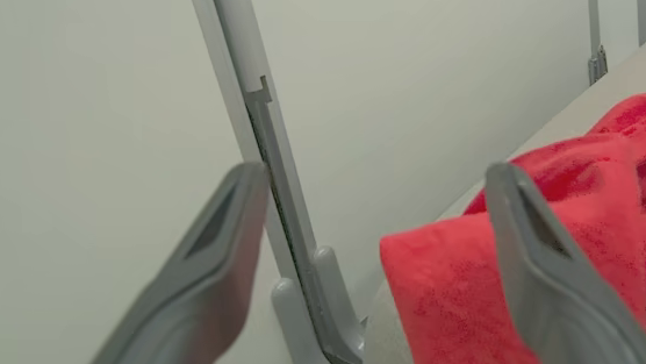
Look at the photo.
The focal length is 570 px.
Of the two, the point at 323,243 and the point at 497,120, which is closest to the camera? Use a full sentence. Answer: Of the point at 323,243 and the point at 497,120, nearest the camera position is the point at 323,243.
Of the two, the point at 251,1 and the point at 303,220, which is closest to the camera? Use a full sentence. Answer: Of the point at 251,1 and the point at 303,220, nearest the camera position is the point at 251,1.
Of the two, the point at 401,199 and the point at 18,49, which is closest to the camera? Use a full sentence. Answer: Of the point at 401,199 and the point at 18,49, nearest the camera position is the point at 18,49.
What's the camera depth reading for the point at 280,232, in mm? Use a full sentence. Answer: The distance between the lens and the point at 280,232 is 752 millimeters.
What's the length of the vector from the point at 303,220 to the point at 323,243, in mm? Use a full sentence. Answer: Taking depth into account, the point at 303,220 and the point at 323,243 are 56 millimeters apart.
